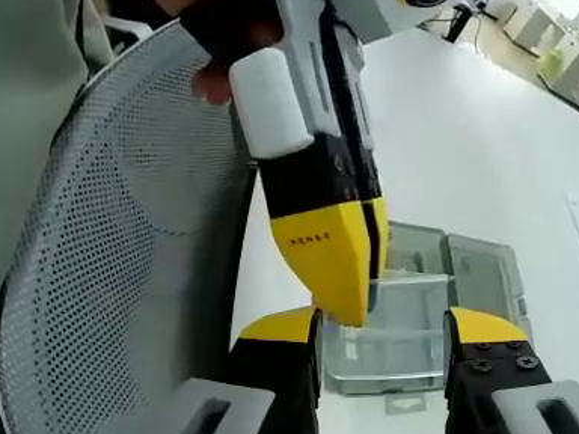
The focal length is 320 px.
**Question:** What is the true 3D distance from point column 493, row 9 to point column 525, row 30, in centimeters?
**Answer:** Roughly 59.4 cm in a straight line.

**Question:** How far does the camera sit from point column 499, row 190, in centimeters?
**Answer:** 41.8 cm or so.

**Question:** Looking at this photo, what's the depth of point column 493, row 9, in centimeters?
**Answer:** Roughly 317.4 cm.

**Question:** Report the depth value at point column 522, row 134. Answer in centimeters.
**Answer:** Approximately 53.0 cm.

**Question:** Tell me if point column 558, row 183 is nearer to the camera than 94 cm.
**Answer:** Yes

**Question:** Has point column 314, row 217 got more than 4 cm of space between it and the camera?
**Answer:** Yes

